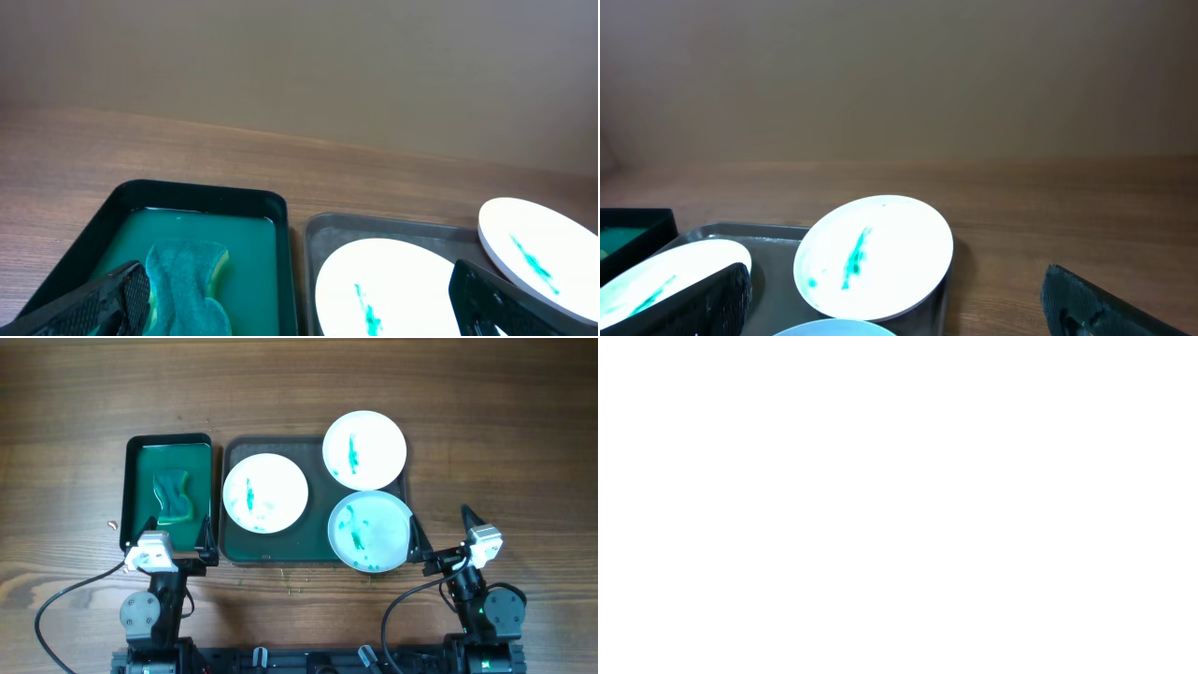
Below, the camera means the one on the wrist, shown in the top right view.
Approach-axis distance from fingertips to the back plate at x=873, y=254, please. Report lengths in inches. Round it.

About 9 inches, forward only.

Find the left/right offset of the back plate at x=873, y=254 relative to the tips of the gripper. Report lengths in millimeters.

29 millimeters to the left, more or less.

